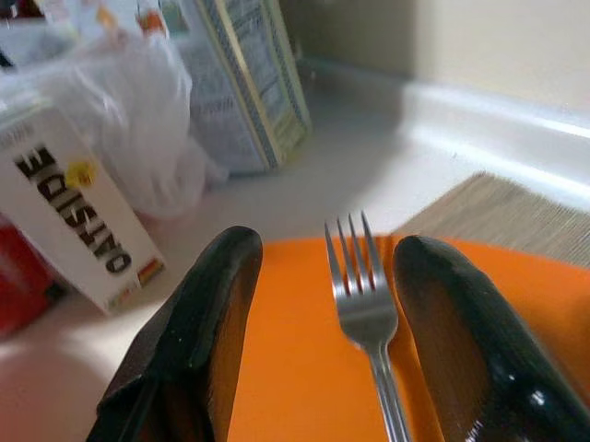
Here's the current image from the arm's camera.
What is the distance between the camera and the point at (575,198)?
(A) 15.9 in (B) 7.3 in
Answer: (B)
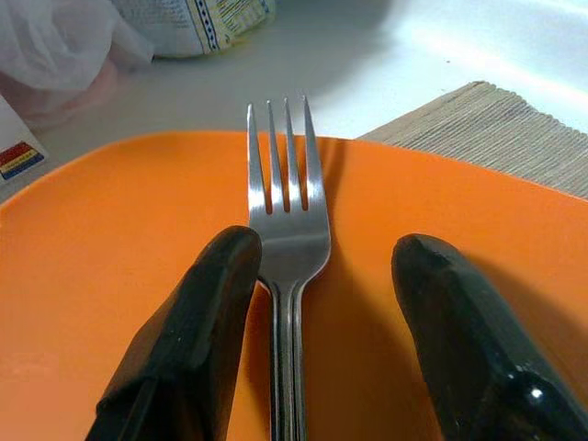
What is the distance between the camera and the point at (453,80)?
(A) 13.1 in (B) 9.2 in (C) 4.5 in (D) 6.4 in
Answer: (D)
